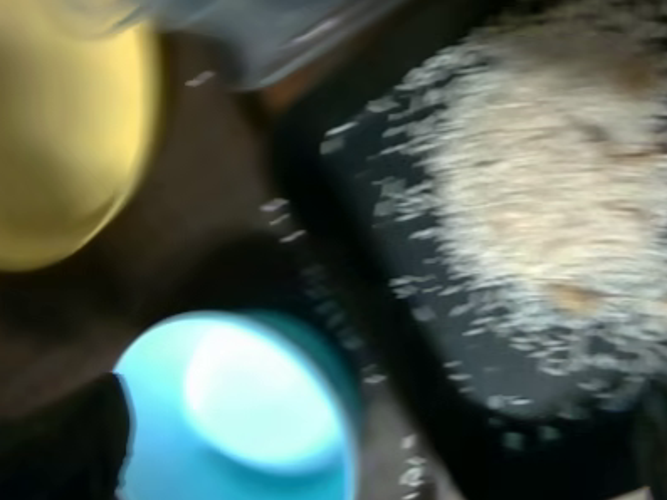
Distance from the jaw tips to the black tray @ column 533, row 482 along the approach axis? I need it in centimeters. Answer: 8.6 centimeters
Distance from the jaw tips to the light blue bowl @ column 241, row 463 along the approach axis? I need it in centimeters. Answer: 13.1 centimeters
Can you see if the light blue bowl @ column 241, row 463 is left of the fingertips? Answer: Yes
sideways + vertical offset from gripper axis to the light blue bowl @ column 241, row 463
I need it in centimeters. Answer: 7.1 centimeters to the left, 15.7 centimeters down
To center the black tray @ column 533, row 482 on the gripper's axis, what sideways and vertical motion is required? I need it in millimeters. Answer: 64 millimeters to the right, 116 millimeters down
